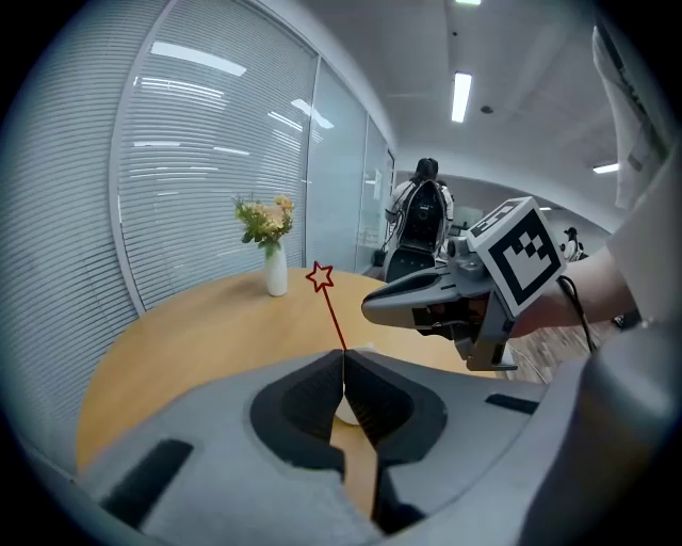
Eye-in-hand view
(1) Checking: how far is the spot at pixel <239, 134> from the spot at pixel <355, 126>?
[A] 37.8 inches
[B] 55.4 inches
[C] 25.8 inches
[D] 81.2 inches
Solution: [B] 55.4 inches
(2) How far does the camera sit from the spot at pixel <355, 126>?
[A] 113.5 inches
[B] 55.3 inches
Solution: [B] 55.3 inches
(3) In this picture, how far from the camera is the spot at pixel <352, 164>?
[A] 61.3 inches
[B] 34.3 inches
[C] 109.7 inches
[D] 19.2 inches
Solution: [A] 61.3 inches
